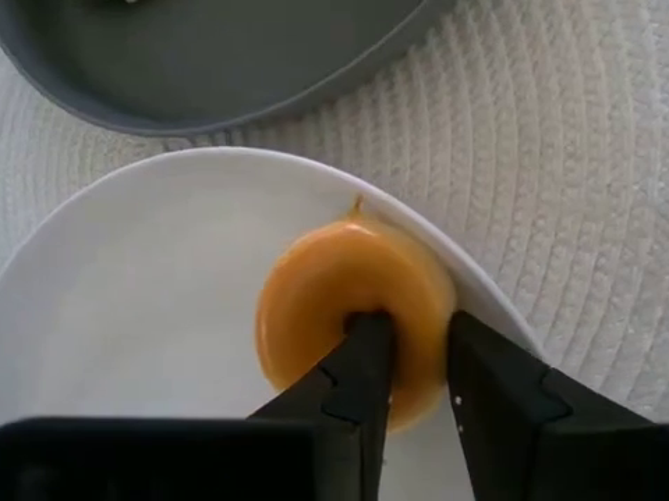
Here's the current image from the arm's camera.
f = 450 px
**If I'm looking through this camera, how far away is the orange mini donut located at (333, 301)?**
Looking through the camera, the orange mini donut located at (333, 301) is about 10.0 cm away.

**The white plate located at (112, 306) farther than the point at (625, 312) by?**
With the point at (625, 312) set to zero depth, the white plate located at (112, 306) sits at 5.5 cm.

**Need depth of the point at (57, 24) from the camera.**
The point at (57, 24) is at a depth of 15.8 cm.

